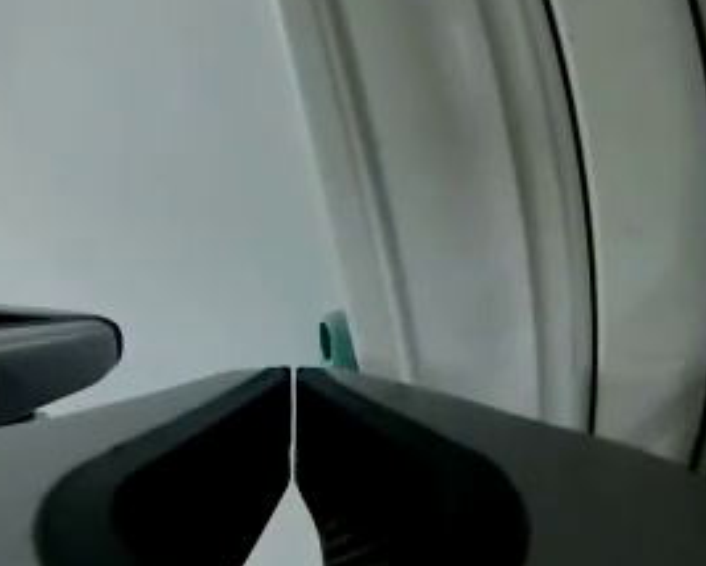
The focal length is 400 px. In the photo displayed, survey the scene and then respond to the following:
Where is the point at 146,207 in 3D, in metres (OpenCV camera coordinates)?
(-0.130, -0.042, 0.230)

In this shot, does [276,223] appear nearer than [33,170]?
Yes

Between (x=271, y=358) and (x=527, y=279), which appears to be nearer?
(x=527, y=279)

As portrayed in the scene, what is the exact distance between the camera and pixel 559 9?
0.436 feet

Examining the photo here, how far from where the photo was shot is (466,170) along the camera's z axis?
0.161m

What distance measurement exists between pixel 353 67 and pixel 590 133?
0.349ft

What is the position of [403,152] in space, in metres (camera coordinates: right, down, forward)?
(0.021, -0.052, 0.157)

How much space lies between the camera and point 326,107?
0.151 metres

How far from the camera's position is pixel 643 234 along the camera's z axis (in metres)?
0.165

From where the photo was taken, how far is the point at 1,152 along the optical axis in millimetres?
259

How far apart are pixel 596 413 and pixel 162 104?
0.297 meters

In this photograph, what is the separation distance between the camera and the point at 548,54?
0.472 ft

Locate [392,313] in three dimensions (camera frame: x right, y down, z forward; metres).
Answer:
(0.018, 0.014, 0.185)

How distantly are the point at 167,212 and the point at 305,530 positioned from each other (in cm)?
25.1

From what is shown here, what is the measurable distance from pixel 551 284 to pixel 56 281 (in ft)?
1.164

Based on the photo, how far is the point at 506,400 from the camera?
207 millimetres

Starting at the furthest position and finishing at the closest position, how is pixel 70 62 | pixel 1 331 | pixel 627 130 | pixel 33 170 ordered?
pixel 33 170 → pixel 70 62 → pixel 627 130 → pixel 1 331

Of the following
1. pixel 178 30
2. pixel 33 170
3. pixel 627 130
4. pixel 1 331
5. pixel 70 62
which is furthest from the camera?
pixel 33 170

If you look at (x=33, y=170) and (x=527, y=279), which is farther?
(x=33, y=170)

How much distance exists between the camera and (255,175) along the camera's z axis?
0.200 m

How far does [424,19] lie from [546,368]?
0.175 metres

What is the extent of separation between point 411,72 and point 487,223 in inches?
2.84

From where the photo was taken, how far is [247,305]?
23.6 centimetres
